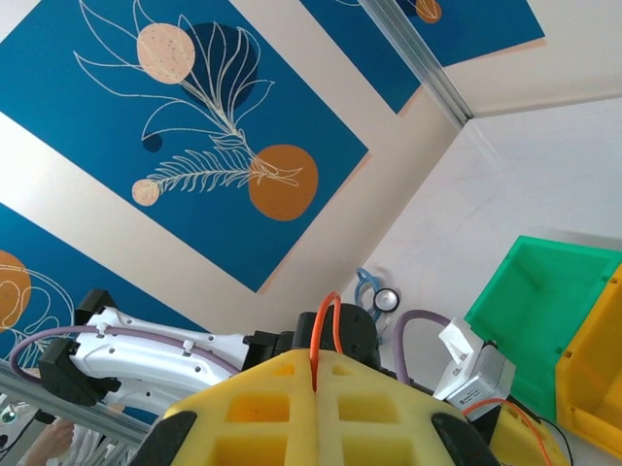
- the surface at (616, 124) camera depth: 58.3 cm
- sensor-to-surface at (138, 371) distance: 37.5 cm
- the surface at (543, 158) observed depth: 64.7 cm
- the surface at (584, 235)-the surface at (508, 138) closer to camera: The surface at (584, 235)
